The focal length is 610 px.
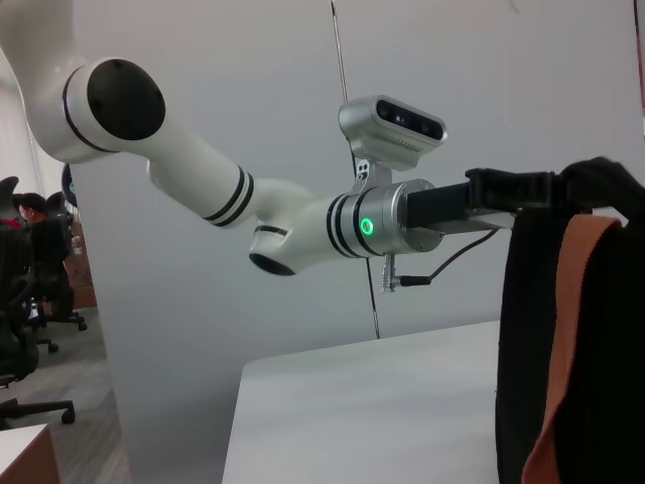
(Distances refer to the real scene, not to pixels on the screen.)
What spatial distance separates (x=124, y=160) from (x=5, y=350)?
2230mm

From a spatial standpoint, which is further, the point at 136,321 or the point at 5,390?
the point at 5,390

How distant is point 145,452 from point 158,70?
53.9 cm

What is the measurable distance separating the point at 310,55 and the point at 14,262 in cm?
236.7

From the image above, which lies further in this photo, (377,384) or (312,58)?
(312,58)

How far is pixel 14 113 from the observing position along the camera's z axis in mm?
4231

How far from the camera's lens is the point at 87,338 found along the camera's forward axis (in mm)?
3752

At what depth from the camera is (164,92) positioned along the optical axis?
81.6cm

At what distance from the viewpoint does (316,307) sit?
866 millimetres

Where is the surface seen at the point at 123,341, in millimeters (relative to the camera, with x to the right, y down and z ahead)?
(-291, 138, 868)

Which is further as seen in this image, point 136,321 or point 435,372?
point 136,321

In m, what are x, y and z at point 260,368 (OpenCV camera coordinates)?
(-0.091, 0.165, 0.803)

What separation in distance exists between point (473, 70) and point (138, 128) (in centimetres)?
53.0

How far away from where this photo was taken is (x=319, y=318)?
86.8 centimetres

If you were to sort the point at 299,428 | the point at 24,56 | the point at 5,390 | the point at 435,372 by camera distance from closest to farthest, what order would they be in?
the point at 24,56
the point at 299,428
the point at 435,372
the point at 5,390

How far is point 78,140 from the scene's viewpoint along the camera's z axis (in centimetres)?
43.9

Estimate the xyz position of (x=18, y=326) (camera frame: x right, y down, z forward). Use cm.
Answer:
(-141.9, 37.8, 281.5)

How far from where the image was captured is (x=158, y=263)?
0.853 metres

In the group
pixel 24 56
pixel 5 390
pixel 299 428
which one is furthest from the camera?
pixel 5 390

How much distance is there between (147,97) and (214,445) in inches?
23.88

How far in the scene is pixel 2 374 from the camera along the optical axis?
2693 millimetres

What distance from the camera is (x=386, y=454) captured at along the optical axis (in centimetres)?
53.1

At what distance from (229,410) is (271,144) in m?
0.386
